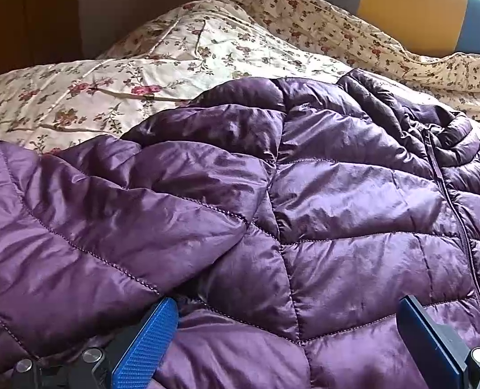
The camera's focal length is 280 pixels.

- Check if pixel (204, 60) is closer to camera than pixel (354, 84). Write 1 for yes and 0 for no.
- 0
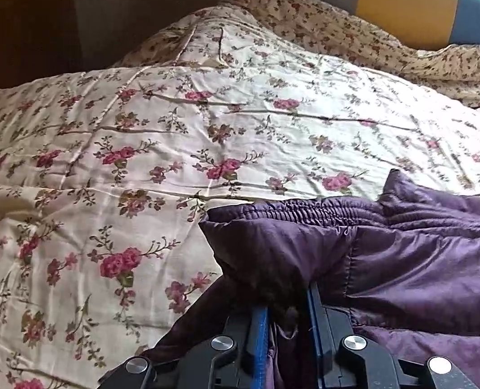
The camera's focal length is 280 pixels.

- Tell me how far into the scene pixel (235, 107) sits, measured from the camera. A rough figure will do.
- 29 centimetres
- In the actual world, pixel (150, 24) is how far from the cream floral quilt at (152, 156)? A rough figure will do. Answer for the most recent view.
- 124 centimetres
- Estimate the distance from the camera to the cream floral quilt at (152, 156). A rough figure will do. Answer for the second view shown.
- 24 centimetres
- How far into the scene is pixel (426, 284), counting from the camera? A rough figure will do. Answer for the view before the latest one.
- 13 centimetres
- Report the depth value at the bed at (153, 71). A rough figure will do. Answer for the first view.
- 27 centimetres
